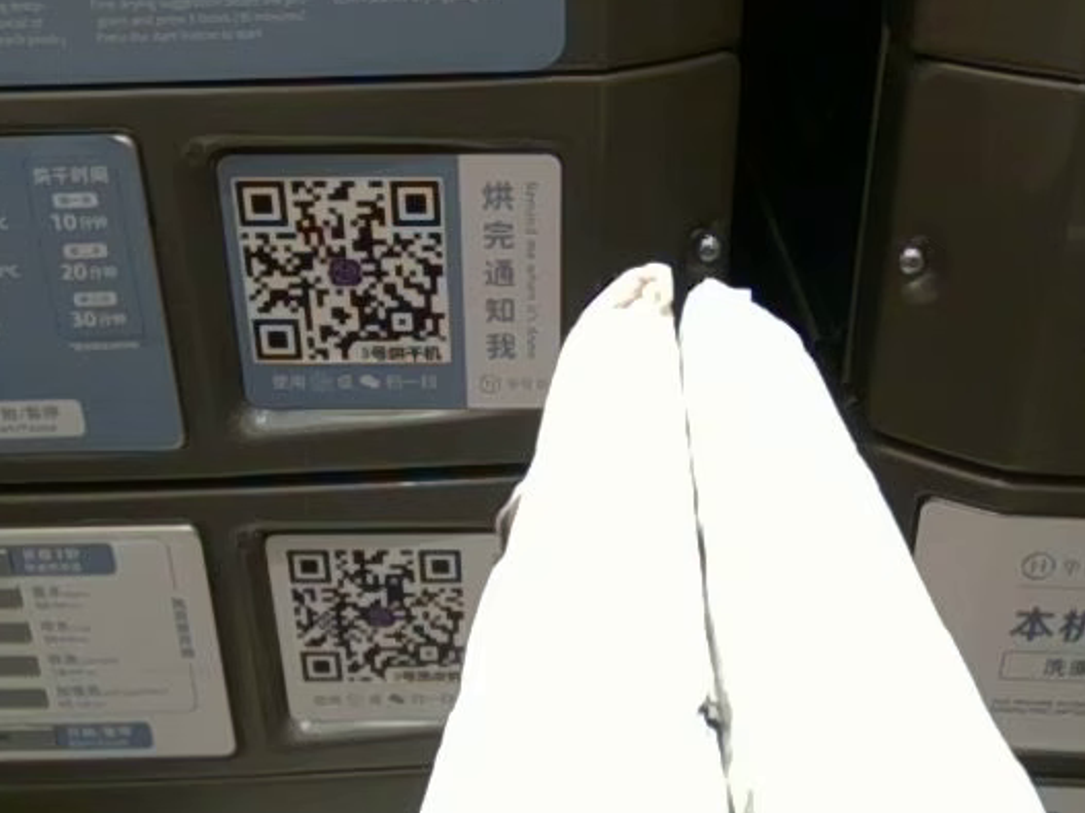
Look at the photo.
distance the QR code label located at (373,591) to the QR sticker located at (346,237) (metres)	0.13
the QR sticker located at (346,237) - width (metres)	0.06
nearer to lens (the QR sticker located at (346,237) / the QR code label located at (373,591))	QR sticker
